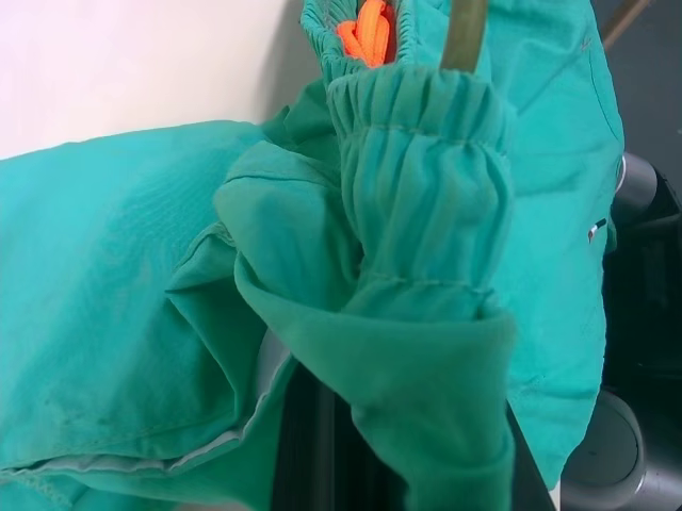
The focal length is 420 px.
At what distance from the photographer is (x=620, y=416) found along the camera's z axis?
0.28m

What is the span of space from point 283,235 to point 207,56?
0.17 meters

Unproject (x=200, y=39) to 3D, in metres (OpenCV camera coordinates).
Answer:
(-0.069, -0.109, 0.206)

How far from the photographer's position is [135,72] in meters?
0.19

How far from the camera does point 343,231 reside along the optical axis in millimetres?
70

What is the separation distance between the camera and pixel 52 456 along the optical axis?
106 mm

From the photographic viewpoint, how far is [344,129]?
69 mm

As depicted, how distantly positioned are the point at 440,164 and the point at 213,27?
7.81 inches

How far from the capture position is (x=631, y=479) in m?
0.27

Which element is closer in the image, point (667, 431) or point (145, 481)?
point (145, 481)

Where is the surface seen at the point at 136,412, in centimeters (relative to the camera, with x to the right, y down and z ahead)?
(-5.0, 3.8, 10.2)

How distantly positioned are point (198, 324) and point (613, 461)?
0.30 metres

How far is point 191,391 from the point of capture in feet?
0.34

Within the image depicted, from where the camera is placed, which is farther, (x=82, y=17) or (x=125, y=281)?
(x=82, y=17)

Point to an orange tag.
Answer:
(366, 30)

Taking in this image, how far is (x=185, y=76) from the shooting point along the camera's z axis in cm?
19.7

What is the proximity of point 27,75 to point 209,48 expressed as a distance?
80 mm

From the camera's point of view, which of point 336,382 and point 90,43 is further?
point 90,43
